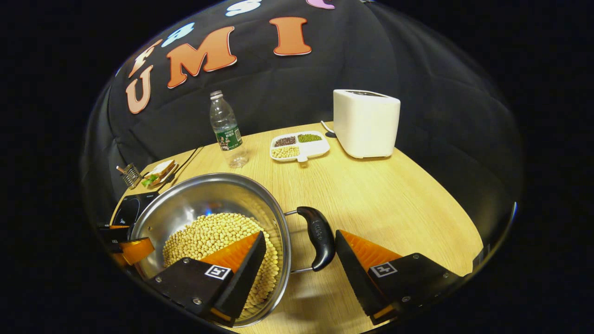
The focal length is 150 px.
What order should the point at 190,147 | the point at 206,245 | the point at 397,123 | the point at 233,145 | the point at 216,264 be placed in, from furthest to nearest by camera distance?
1. the point at 190,147
2. the point at 233,145
3. the point at 397,123
4. the point at 206,245
5. the point at 216,264

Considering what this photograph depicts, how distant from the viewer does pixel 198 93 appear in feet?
1.524

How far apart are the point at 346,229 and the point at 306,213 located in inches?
3.55

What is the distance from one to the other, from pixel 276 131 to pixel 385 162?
427 mm

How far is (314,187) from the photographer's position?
27.7 cm

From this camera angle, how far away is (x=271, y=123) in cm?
63.3

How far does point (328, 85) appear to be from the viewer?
1.811 feet

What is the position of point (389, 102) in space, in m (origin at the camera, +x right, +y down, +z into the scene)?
(0.180, -0.153, 0.223)

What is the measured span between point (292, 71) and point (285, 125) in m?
0.289

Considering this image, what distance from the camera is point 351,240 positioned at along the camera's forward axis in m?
0.115

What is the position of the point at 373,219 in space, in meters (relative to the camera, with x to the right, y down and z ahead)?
(0.113, 0.082, 0.193)

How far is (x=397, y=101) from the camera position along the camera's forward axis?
22.1cm

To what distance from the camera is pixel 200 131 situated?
585 millimetres

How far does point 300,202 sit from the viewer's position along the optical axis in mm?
250

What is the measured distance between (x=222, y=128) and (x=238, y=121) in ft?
1.085

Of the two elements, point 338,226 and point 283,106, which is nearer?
point 338,226

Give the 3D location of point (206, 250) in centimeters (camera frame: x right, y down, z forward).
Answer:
(-13.9, 13.7, 16.0)

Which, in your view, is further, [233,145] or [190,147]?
[190,147]

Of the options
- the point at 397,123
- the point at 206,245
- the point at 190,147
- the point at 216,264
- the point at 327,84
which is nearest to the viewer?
the point at 216,264

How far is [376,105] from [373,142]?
0.310 feet

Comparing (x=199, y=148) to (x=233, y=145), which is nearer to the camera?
(x=233, y=145)

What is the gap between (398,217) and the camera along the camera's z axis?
0.598 ft

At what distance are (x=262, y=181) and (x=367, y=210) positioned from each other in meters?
0.220
